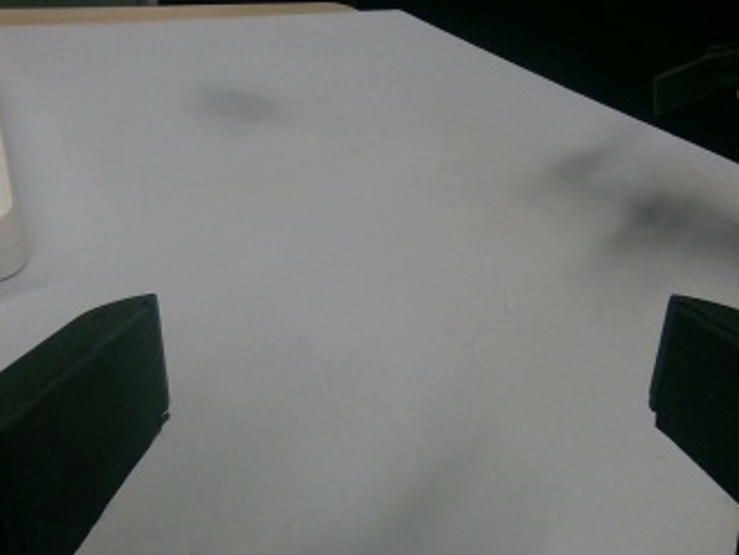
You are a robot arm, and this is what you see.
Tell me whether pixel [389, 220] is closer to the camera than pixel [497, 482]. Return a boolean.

False

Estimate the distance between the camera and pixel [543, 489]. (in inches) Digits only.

7.1

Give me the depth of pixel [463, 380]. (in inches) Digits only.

8.2

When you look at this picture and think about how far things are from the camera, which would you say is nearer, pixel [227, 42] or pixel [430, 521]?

pixel [430, 521]

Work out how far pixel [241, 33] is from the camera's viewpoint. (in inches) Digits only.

17.5

